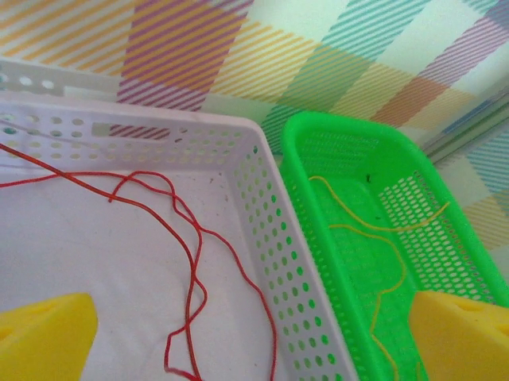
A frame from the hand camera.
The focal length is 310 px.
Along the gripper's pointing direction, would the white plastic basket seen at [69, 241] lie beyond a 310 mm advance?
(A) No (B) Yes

A

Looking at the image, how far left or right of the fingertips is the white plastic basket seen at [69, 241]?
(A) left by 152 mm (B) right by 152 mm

A

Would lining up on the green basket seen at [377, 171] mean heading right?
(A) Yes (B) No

A

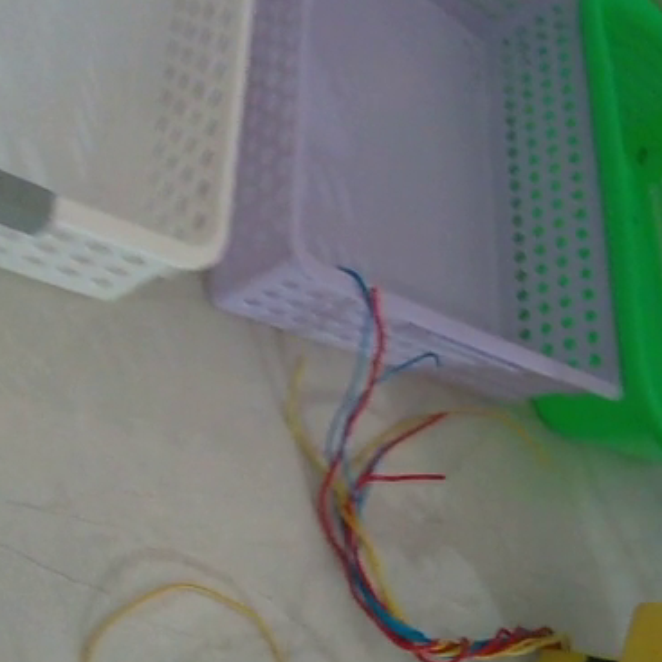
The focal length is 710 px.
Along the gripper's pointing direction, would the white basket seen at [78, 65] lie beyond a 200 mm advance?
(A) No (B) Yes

B

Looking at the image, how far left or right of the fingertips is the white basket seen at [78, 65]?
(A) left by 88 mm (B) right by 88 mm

A

